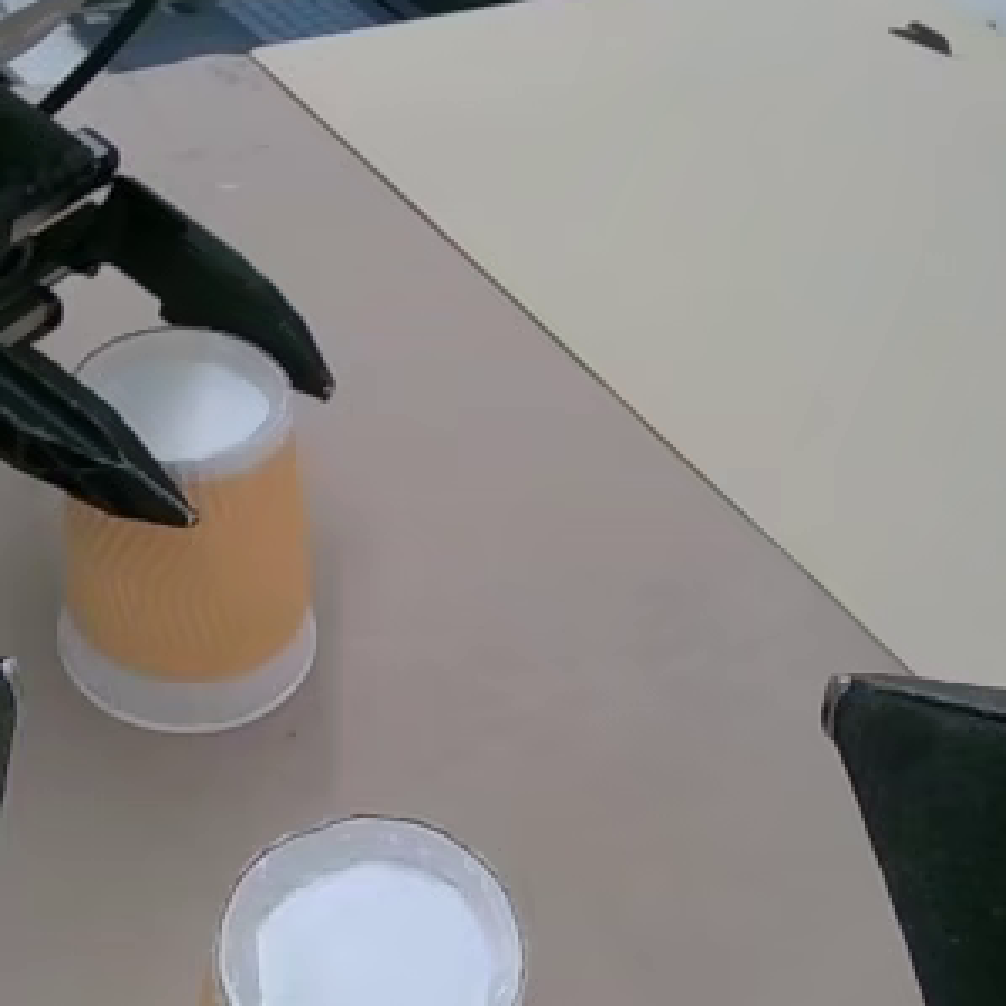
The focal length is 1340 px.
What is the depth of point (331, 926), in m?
0.227
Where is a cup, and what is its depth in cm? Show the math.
Location: (190, 637)
Opposite edges: (186, 328), (186, 731)
Size in pixels = 731 - 328 = 403 px
Real size ~ 10.5 cm
Distance from the camera = focal length * real size / size in pixels = 1340 * 10.5 / 403 = 34.9 cm
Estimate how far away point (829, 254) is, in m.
0.564
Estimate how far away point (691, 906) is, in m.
0.330
